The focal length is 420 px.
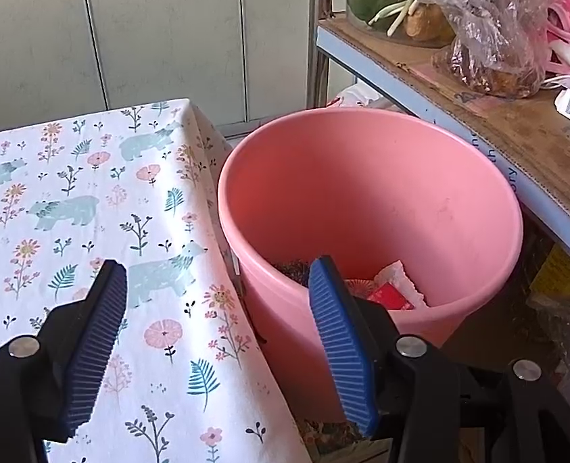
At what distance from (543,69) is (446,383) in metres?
0.46

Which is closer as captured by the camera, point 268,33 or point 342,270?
point 342,270

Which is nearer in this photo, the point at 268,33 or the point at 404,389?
the point at 404,389

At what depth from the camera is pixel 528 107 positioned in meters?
0.38

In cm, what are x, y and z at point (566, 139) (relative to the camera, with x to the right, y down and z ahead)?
(28.2, -7.4, 33.6)

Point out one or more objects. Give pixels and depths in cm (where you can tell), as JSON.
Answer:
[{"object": "metal shelf rack", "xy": [497, 161]}, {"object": "pink plastic bucket", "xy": [406, 179], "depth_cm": 39.1}, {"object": "red-and-white wrapper", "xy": [390, 293]}]

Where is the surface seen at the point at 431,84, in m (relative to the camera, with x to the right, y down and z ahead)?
(0.169, -0.155, 0.426)

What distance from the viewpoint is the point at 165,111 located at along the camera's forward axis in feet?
1.36

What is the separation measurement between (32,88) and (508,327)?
3.841ft

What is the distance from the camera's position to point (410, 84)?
0.44 meters

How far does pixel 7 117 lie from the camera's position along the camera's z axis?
90.1 centimetres

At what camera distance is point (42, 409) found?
6.3cm

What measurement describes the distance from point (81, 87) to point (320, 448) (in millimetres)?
994

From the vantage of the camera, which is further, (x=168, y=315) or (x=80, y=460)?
(x=168, y=315)

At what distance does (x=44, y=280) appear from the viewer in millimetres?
263

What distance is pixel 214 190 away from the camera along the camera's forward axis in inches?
14.49

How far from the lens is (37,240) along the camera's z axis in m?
0.29

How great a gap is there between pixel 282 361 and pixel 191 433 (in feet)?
0.45
